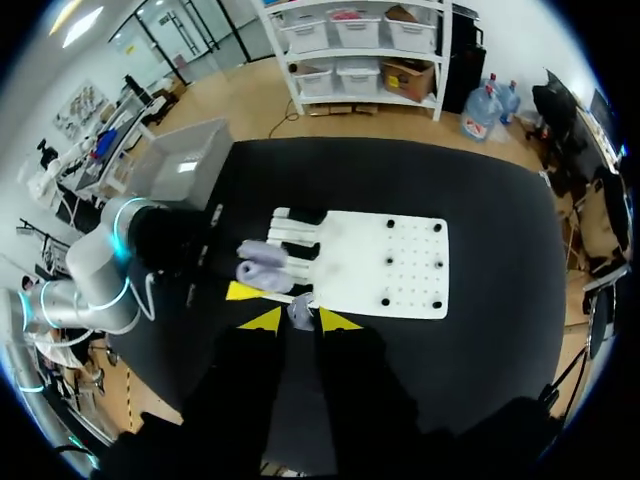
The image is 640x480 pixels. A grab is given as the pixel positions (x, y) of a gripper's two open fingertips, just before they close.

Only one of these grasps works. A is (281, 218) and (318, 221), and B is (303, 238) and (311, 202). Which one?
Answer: B

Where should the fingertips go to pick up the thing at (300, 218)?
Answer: [[287, 222], [334, 217]]

